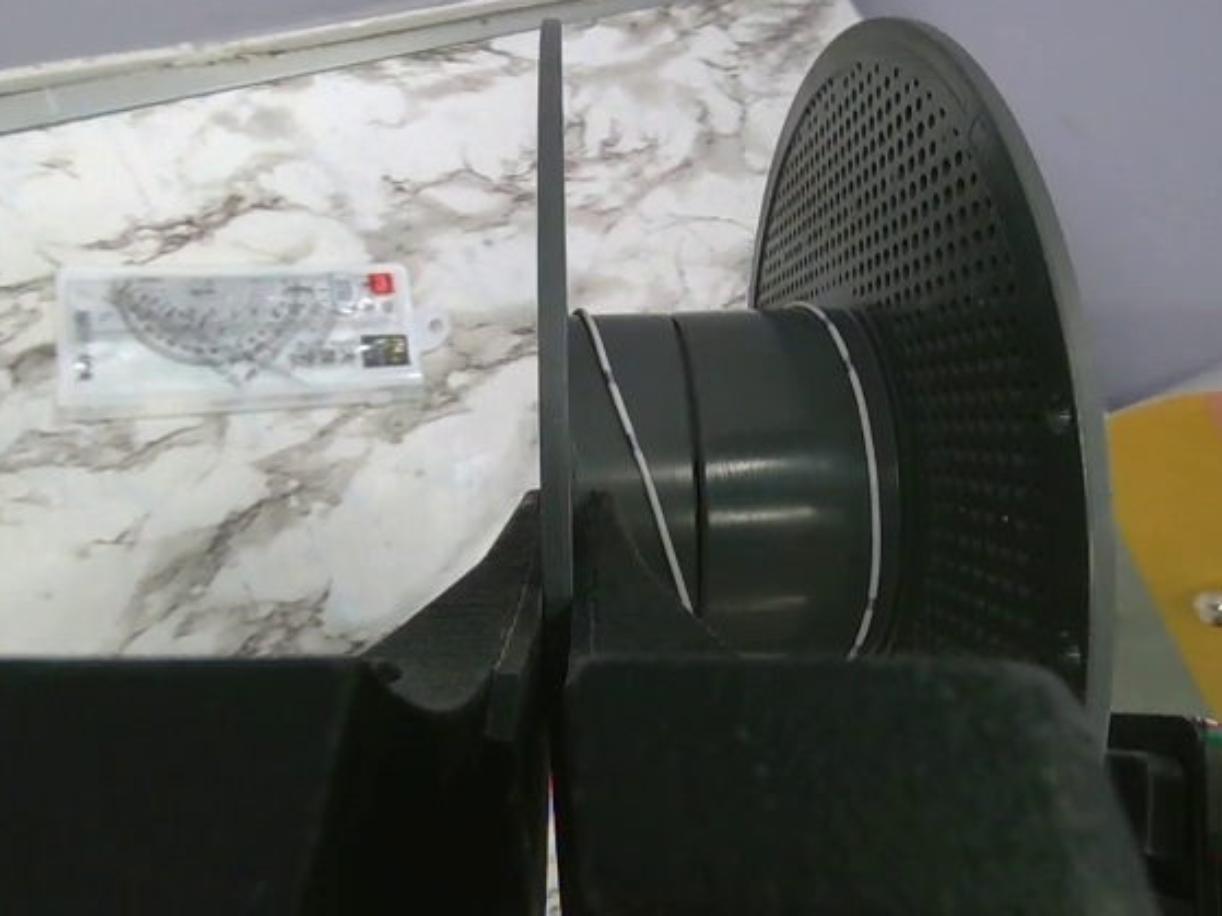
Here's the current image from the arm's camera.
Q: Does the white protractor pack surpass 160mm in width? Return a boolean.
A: False
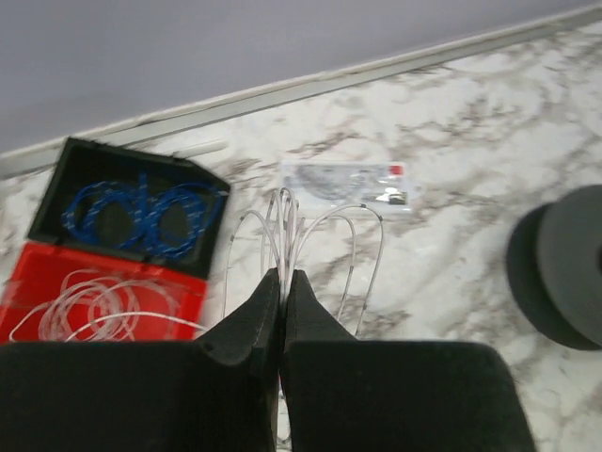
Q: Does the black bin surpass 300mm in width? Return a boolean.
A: False
